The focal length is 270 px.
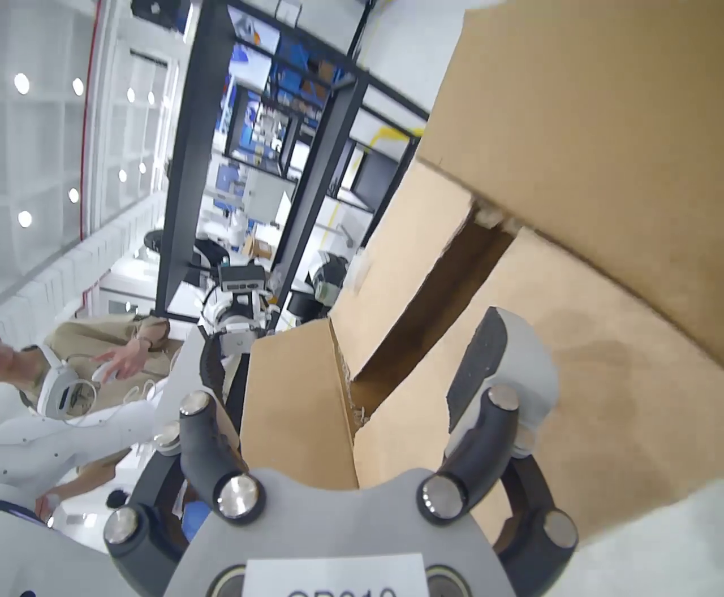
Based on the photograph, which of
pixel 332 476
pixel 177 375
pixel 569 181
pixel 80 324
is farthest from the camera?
pixel 80 324

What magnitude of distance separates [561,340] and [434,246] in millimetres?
118

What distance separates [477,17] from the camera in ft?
0.605

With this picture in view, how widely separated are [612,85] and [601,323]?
10.5 centimetres

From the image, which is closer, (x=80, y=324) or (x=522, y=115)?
(x=522, y=115)

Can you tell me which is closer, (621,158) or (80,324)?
(621,158)

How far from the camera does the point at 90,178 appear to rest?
154.47 inches

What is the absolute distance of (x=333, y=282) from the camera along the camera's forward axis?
3.778 ft

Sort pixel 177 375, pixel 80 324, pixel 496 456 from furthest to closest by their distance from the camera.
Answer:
pixel 80 324
pixel 177 375
pixel 496 456

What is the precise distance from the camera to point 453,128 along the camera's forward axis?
0.211 metres

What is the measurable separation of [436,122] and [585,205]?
0.546ft

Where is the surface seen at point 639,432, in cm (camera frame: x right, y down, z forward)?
(10.5, 4.9, 9.1)

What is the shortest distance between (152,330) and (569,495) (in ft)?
3.522

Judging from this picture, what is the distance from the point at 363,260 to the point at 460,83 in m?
0.189

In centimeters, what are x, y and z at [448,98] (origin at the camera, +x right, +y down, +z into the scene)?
(8.0, -16.9, 22.0)

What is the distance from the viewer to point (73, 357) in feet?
2.521

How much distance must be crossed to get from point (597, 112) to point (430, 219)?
130 mm

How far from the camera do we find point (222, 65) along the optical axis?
629 mm

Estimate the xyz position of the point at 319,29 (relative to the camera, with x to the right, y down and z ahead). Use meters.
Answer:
(-0.323, -2.576, 2.424)

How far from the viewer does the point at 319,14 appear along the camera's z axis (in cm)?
235.6

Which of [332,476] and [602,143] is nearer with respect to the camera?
[602,143]

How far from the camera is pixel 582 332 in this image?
0.118 meters

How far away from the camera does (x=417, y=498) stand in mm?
56
